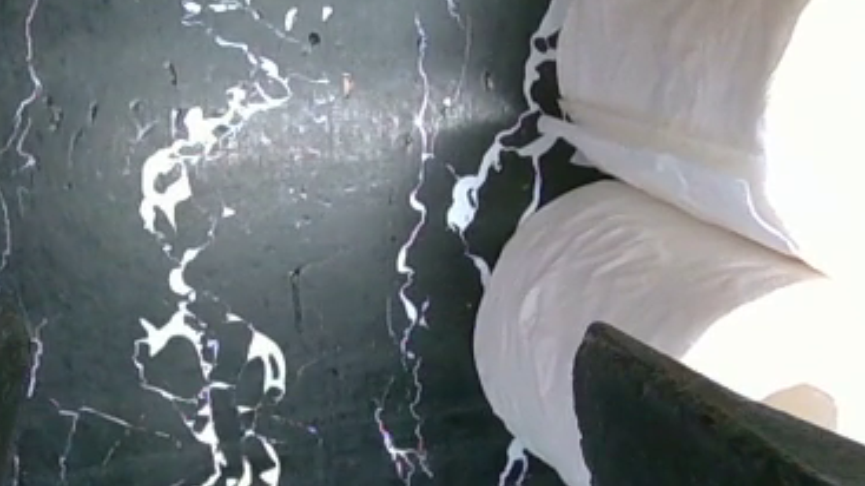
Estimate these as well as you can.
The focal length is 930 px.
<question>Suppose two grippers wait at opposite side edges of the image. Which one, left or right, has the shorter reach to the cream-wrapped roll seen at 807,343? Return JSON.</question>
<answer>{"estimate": "right"}</answer>
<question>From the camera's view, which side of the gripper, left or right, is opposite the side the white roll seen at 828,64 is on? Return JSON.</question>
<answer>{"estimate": "left"}</answer>
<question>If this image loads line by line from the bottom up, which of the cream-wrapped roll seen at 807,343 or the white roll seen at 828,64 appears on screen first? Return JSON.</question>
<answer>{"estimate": "the cream-wrapped roll"}</answer>
